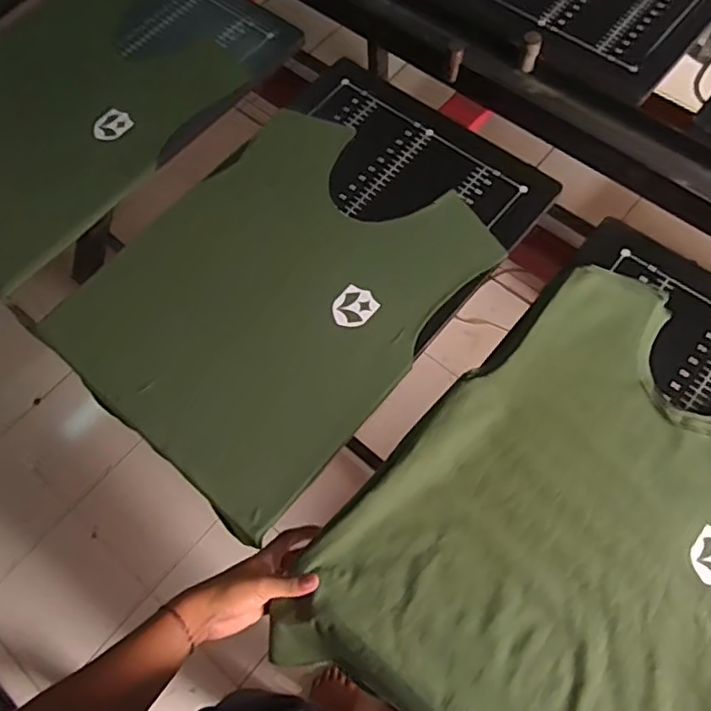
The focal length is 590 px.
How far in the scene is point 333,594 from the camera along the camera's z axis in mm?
608

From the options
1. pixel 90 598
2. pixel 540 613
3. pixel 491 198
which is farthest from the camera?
pixel 90 598

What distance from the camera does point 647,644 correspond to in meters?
0.574

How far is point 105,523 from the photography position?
63.86 inches

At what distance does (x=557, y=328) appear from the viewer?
2.267 feet

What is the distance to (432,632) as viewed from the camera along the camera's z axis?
58.8cm

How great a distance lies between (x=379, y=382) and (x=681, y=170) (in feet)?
1.660

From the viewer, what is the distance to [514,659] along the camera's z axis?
0.573 meters

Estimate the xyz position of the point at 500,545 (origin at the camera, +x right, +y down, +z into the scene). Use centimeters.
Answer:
(15.0, 19.8, 61.5)

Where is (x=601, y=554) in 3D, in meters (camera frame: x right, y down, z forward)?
(0.253, 0.205, 0.609)

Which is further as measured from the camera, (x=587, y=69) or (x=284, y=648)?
(x=587, y=69)

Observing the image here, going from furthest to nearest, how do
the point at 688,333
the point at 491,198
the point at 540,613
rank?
1. the point at 491,198
2. the point at 688,333
3. the point at 540,613

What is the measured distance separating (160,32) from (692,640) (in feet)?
3.720

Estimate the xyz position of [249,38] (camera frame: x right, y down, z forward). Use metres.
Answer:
(-0.173, -0.519, 0.970)

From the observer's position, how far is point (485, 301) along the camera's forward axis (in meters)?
1.807

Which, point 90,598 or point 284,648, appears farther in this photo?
point 90,598

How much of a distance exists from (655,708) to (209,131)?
3.014 ft

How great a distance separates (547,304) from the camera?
70.7 centimetres

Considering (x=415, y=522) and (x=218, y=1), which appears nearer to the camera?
(x=415, y=522)

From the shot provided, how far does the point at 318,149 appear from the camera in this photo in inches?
33.80

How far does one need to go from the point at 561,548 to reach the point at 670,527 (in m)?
0.114

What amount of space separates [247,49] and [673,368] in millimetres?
798

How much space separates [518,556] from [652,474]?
17.2cm
